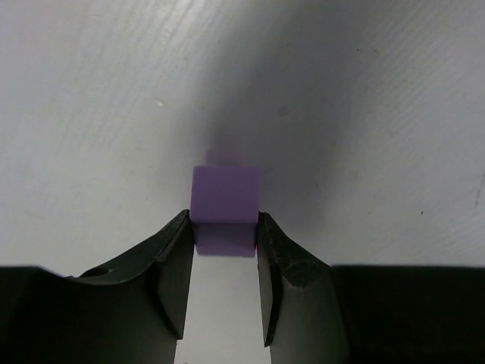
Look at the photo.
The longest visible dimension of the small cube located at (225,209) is 1.7 inches.
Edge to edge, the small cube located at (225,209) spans 1.2 inches.
